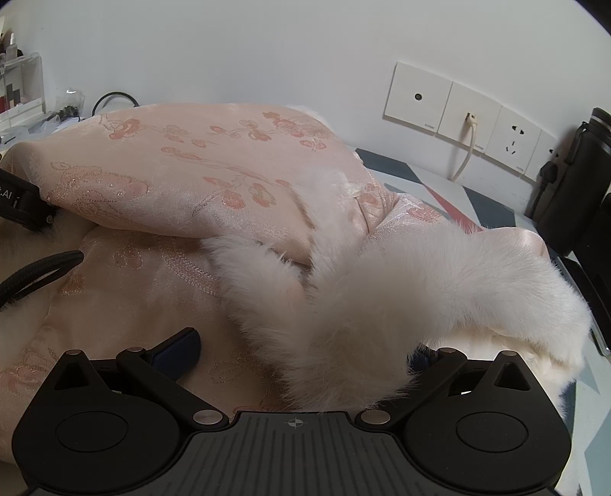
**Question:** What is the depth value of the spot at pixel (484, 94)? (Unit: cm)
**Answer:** It's roughly 28.4 cm from the lens.

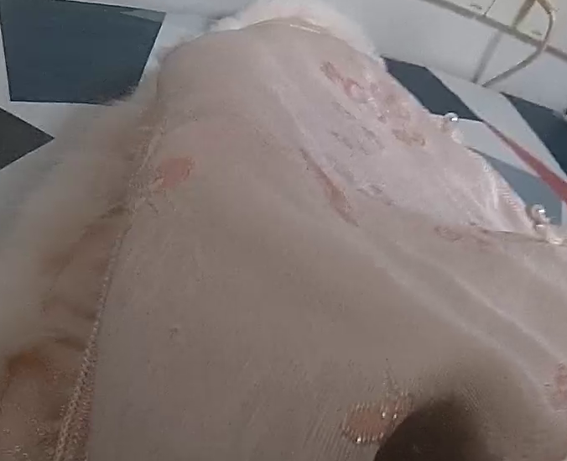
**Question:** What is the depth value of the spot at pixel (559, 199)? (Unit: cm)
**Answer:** It's roughly 49.5 cm from the lens.

